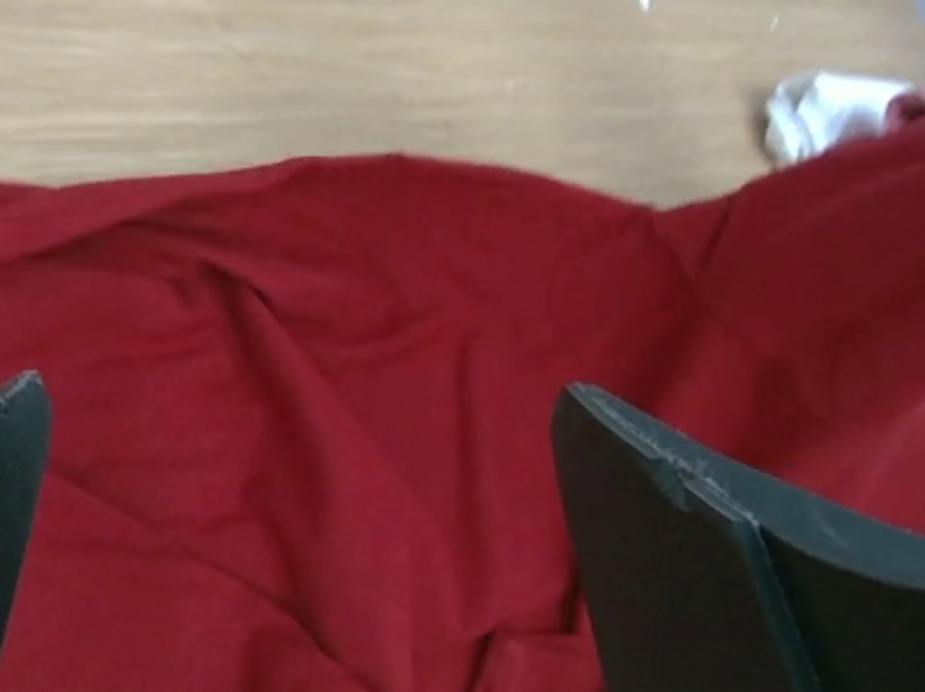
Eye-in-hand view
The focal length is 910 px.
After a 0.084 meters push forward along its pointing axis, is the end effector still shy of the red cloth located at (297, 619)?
Nope
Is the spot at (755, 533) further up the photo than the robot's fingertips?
Nope.
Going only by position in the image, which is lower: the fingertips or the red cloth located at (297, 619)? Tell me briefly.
In the image, the red cloth located at (297, 619) appears lower than the fingertips.
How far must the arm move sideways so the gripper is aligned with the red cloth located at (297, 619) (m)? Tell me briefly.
Best guess: 0.008 meters left.
